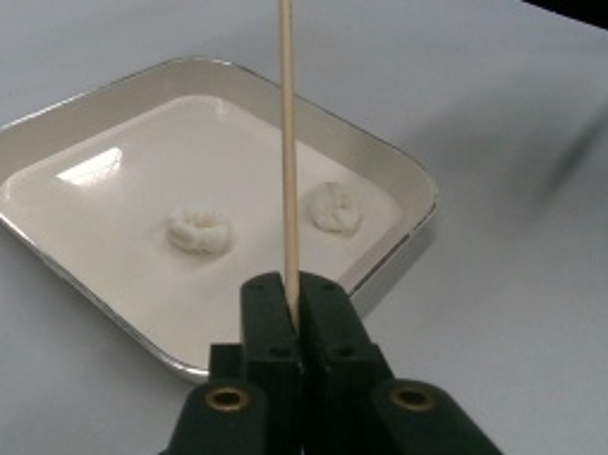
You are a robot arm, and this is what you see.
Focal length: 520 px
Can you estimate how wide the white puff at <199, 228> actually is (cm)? About 2.3 cm across.
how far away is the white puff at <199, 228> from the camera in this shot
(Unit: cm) About 19.3 cm from the camera.
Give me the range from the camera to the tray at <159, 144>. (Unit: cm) The depth is 24.2 cm.
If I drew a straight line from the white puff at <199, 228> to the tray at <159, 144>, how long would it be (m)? Somewhere around 0.070 m.
